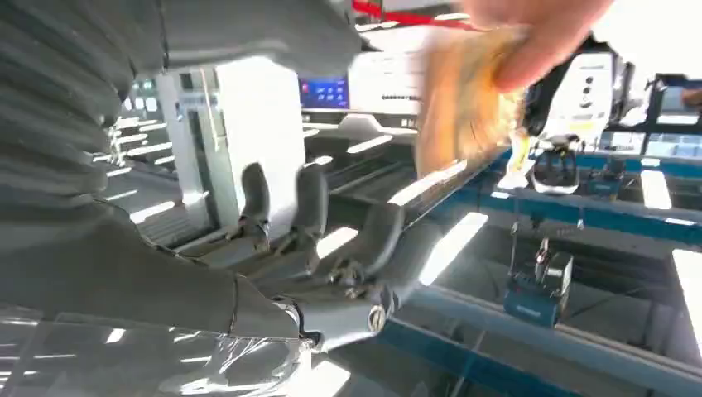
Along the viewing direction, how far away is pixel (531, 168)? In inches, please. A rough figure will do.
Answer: 72 in.
